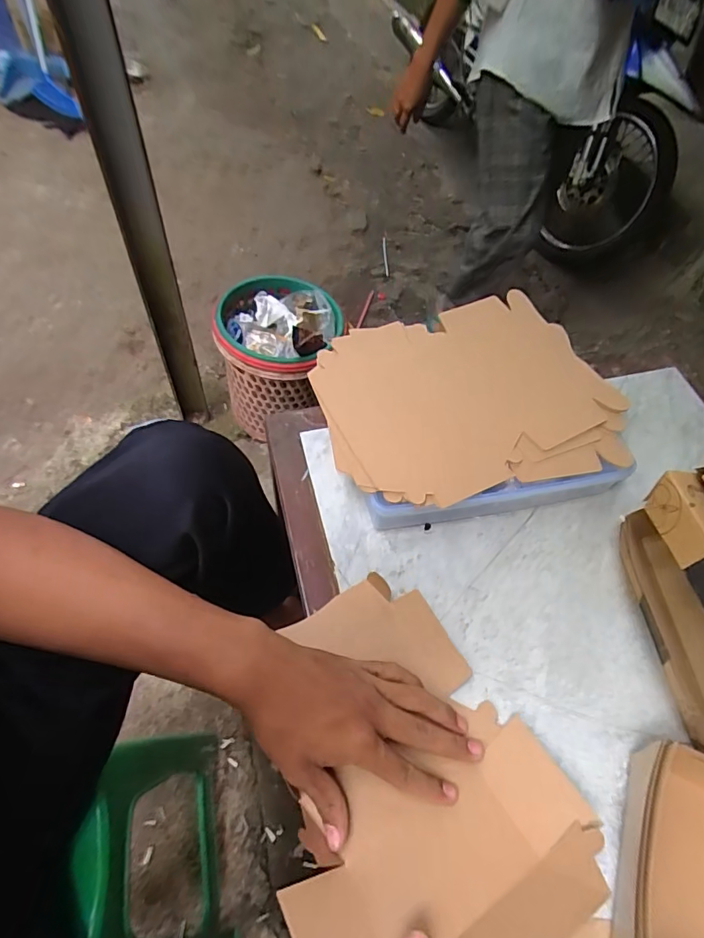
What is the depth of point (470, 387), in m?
0.49
